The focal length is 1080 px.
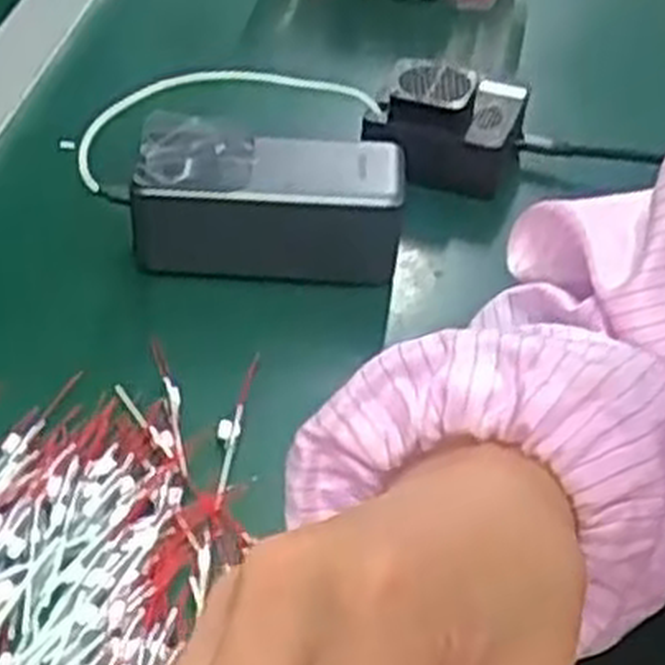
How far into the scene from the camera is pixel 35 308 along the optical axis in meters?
0.536

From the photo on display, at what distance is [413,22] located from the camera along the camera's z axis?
0.765 meters

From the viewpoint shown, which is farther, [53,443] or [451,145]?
[451,145]

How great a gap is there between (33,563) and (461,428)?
0.662 feet

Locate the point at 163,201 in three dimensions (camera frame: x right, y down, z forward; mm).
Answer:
(-80, -60, 516)

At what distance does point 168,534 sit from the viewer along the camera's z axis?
0.414 metres

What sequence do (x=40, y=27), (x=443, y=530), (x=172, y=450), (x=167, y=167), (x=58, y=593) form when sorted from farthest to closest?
1. (x=40, y=27)
2. (x=167, y=167)
3. (x=172, y=450)
4. (x=58, y=593)
5. (x=443, y=530)

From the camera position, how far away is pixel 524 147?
2.081 feet

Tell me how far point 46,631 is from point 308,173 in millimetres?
260

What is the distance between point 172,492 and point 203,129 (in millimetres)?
205

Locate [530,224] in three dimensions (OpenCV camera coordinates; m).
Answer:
(0.073, -0.038, 0.424)

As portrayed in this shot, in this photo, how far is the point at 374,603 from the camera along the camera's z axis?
19.2 centimetres

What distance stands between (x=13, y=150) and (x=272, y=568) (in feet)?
1.485

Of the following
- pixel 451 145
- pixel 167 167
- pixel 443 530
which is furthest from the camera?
pixel 451 145

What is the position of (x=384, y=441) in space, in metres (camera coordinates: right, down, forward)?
(0.013, 0.028, 0.278)

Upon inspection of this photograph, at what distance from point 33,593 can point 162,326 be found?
0.201m

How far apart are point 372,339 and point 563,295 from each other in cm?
16.3

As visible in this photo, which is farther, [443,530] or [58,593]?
[58,593]

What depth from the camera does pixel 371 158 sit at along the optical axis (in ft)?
1.784

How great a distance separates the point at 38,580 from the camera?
39.0 centimetres

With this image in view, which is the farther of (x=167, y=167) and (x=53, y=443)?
(x=167, y=167)

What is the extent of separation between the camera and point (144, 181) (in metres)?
0.518

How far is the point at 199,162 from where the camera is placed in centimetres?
53.3
